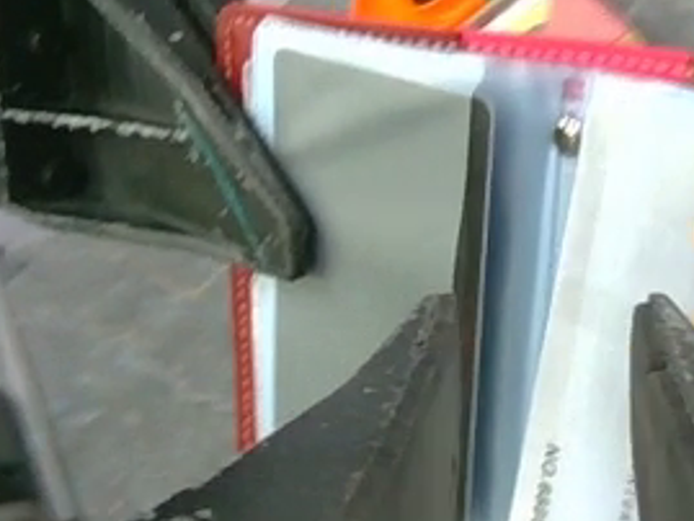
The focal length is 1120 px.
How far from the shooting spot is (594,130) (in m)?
0.171

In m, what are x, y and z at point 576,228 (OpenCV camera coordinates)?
(0.037, -0.005, 0.176)

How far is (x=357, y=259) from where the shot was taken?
8.29 inches

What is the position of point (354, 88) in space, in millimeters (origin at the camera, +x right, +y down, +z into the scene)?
(2, -31, 201)

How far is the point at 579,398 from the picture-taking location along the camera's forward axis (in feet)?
0.592

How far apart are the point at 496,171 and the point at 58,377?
0.506 metres

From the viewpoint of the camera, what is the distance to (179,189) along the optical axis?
0.784ft

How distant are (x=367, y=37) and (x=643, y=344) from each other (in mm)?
98

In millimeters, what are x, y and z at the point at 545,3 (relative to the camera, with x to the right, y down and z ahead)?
(94, -121, 515)

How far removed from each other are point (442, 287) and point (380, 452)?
10.3cm

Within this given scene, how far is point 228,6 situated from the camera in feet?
0.732

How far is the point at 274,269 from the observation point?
0.220 m

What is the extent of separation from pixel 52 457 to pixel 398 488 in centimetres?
53.8

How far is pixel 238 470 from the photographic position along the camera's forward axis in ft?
0.302

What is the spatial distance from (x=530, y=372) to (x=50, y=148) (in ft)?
0.412

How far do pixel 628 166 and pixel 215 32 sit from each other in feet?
0.330

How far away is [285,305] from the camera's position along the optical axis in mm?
229

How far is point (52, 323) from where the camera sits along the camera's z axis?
2.300 ft

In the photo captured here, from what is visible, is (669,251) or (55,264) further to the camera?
(55,264)
